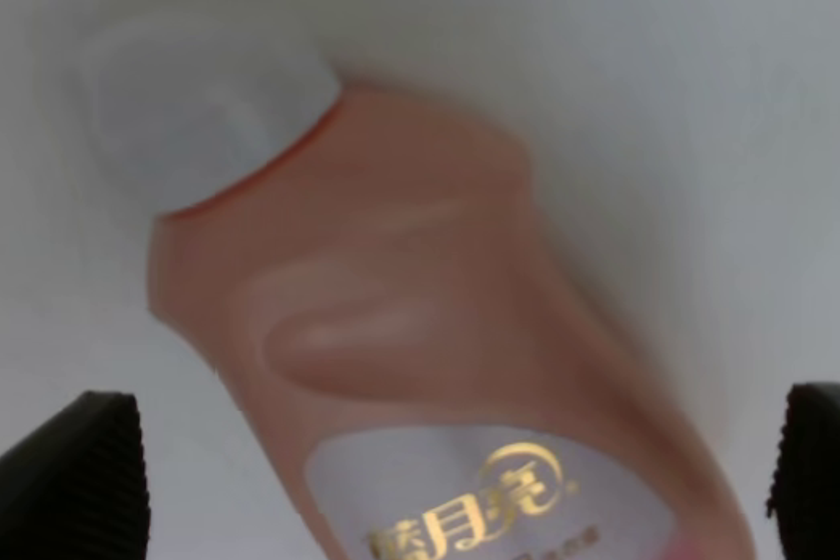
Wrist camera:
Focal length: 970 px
Input: Which is horizontally closer to the right edge of the image, the white cap at column 204, row 105 or the pink bottle at column 437, row 326?
Output: the pink bottle
Input: From the camera's view, a person staring at the pink bottle at column 437, row 326 hears 'look at the white cap at column 204, row 105'. Which way do they turn, right or left?
Output: left
Input: Which of the pink bottle at column 437, row 326 or the white cap at column 204, row 105 would a wiper moving downward from the image's top border reach sooner?
Output: the white cap
